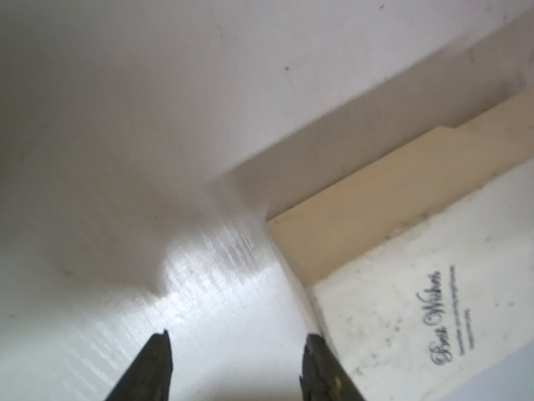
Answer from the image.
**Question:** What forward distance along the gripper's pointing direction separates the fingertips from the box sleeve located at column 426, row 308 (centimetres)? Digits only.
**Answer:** 0.6

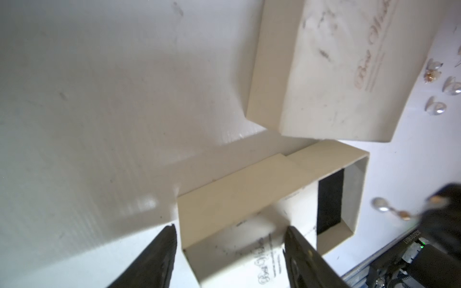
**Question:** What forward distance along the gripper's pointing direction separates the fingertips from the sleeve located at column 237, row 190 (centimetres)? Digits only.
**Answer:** 1.0

